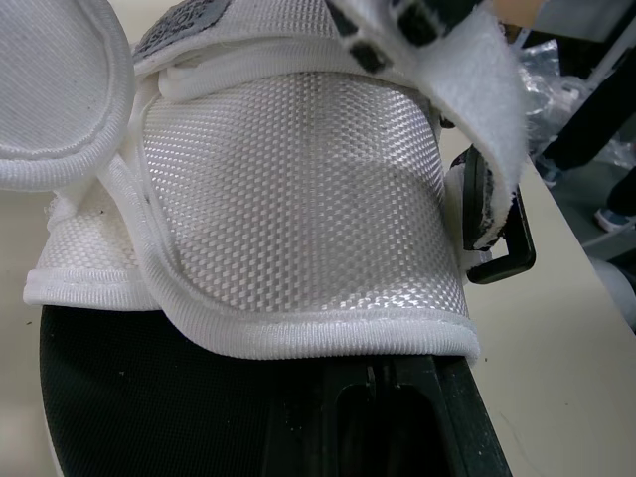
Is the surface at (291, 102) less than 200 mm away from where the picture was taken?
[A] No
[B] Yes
B
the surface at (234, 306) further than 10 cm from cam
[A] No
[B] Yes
A
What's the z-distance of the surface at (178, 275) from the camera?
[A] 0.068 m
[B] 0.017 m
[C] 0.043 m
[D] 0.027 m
A
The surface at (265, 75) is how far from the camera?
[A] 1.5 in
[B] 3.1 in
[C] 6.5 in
B
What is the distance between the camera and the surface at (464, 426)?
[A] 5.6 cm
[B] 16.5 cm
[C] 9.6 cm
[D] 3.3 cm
A
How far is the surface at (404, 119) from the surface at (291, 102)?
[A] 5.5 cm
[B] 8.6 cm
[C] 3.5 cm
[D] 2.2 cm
D
